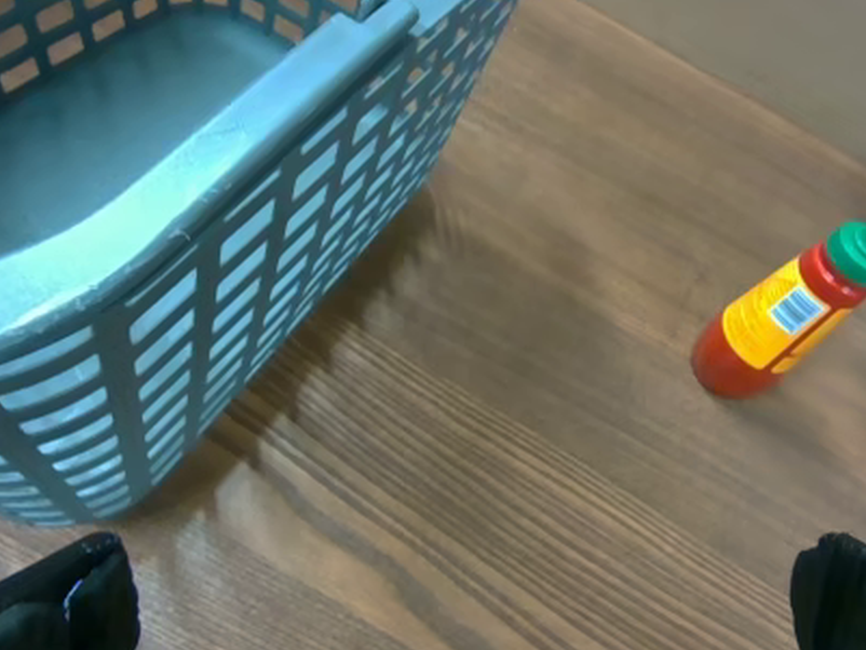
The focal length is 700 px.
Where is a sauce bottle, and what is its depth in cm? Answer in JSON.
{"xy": [782, 318], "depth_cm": 44.2}
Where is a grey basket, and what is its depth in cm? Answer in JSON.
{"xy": [119, 124], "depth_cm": 45.6}
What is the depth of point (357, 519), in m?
0.394
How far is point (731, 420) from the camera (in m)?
0.509
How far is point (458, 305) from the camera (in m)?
0.492
